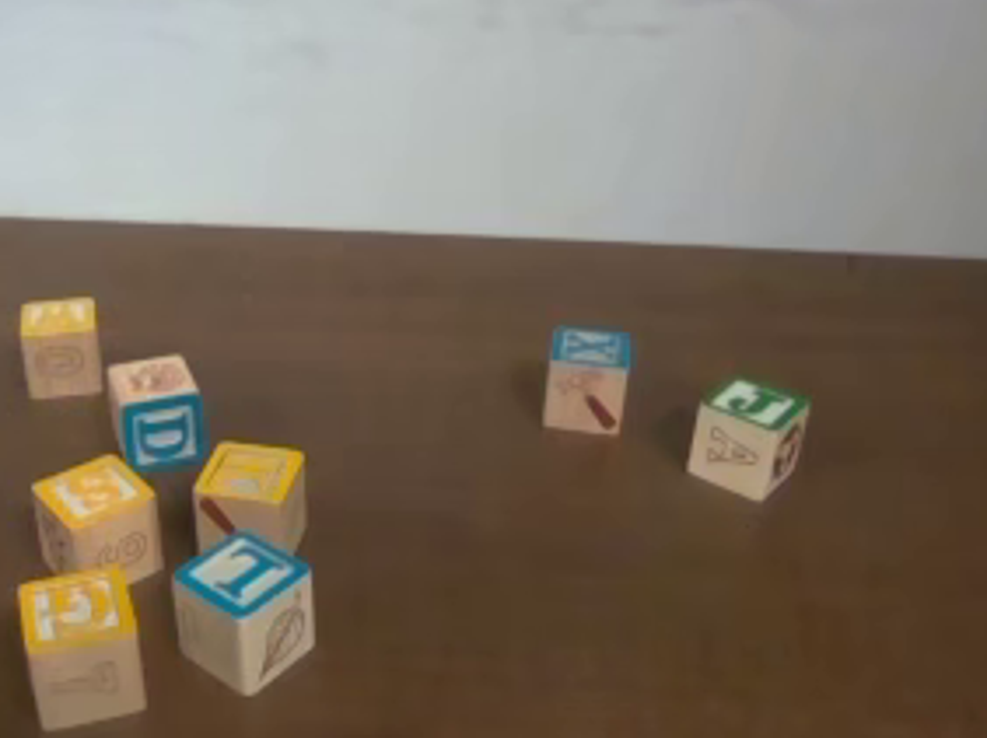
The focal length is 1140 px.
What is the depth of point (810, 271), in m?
0.592
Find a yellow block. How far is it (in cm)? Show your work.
Position in the image: (75, 606)
Opposite edges: (24, 616), (128, 602)
Span in pixels = √((128 − 24)² + (616 − 602)²) = 105 px
Real span ≈ 2.9 cm
Distance = focal length × real span / span in pixels = 1140 × 2.9 / 105 = 31.5 cm
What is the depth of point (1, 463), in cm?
43.9
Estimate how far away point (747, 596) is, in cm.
37.2
